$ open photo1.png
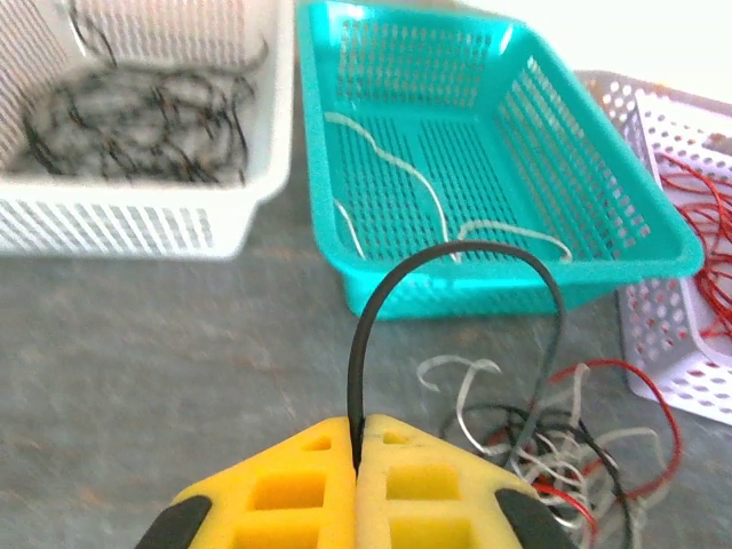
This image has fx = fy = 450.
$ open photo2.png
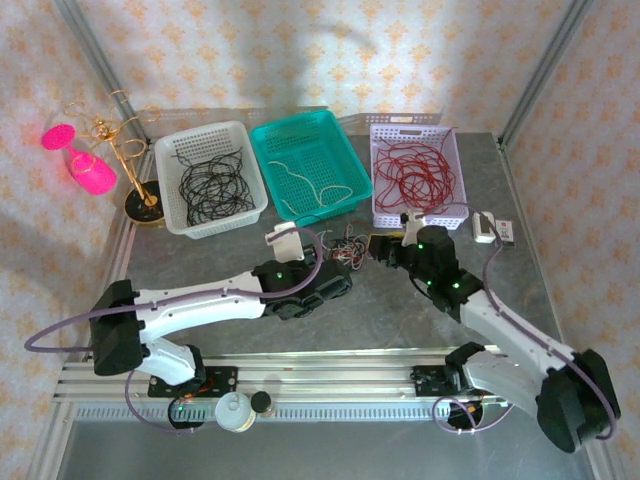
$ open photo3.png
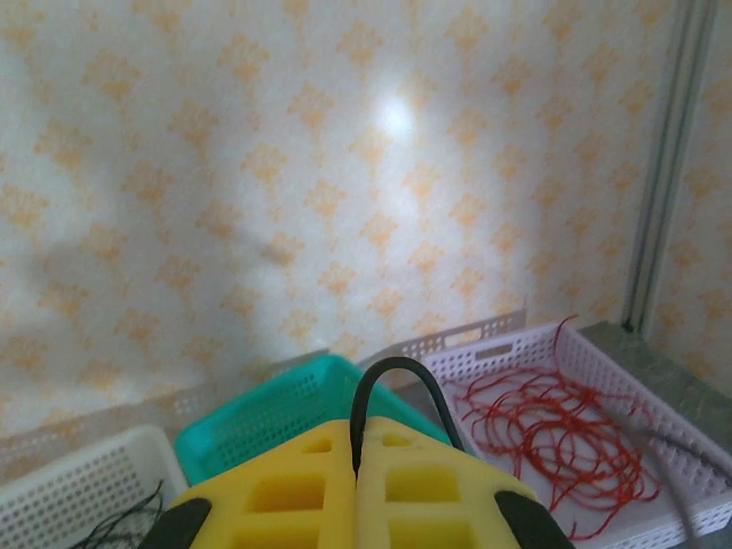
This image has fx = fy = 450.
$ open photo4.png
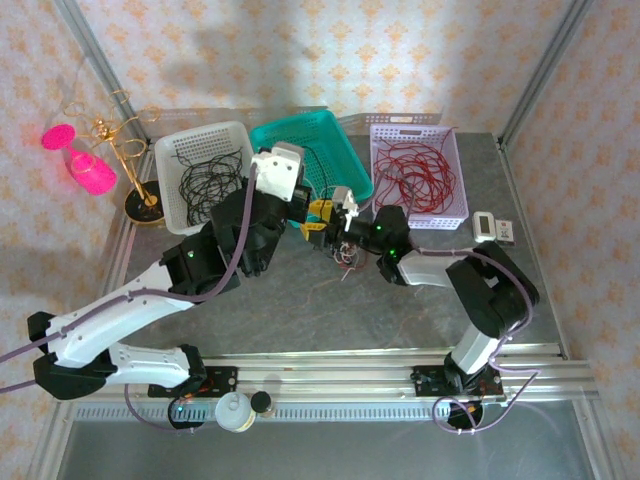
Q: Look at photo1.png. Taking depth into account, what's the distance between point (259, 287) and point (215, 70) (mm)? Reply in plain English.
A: Roughly 293 millimetres.
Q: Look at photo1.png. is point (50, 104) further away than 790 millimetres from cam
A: No.
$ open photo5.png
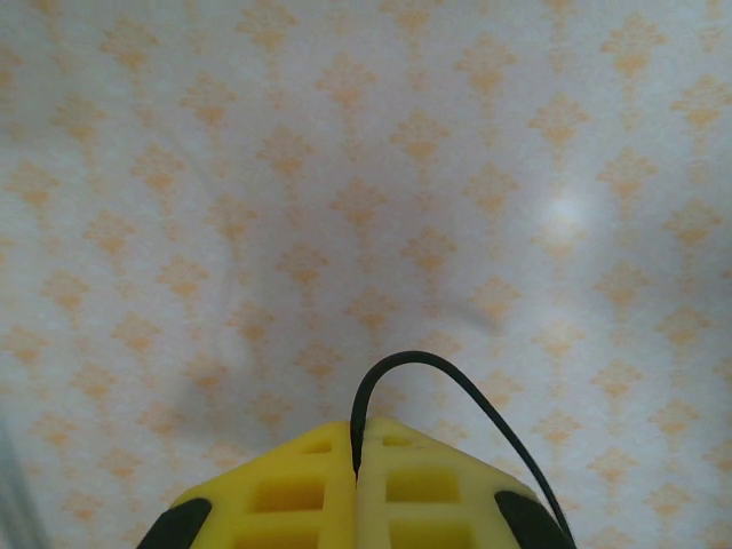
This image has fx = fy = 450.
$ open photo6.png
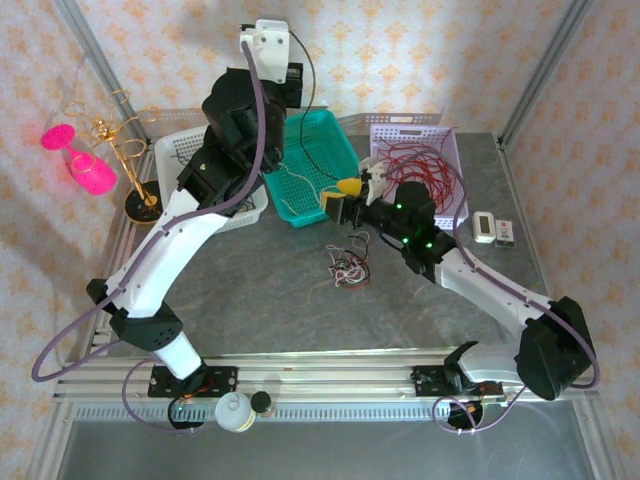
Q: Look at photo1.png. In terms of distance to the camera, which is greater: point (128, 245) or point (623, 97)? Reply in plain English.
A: Point (623, 97) is more distant.
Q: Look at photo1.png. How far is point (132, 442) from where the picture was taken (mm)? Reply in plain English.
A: It's roughly 271 millimetres from the lens.
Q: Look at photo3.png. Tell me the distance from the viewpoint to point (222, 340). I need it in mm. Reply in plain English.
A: Approximately 660 millimetres.
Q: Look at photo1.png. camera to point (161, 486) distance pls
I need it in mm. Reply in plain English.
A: About 259 millimetres.
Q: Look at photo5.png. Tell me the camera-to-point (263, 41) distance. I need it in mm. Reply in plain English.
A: That's 447 millimetres.
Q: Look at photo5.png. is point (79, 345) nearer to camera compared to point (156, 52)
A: No.
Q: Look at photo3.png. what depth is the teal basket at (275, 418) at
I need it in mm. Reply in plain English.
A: About 657 millimetres.
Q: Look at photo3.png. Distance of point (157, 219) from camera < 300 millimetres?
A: No.
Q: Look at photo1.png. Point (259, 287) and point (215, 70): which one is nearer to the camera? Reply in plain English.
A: It looks like point (259, 287) is nearer.
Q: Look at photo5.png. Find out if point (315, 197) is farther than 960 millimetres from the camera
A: No.
